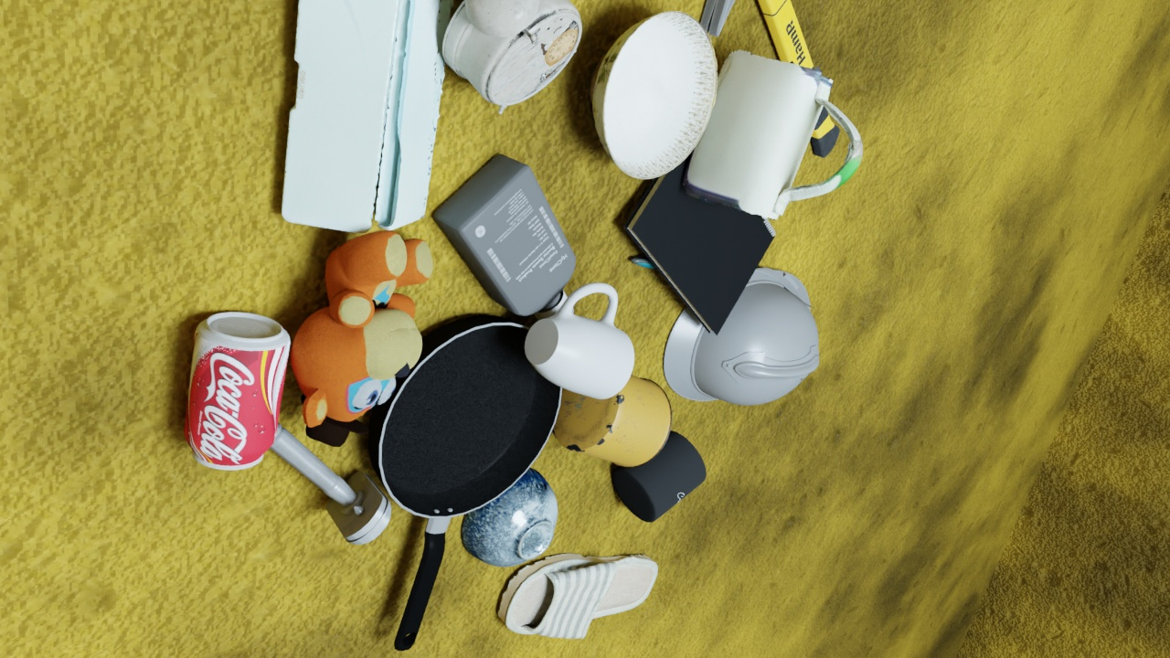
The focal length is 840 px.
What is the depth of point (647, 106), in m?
0.733
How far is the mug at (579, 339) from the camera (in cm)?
78.2
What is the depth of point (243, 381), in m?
0.585
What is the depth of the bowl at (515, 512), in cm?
90.4
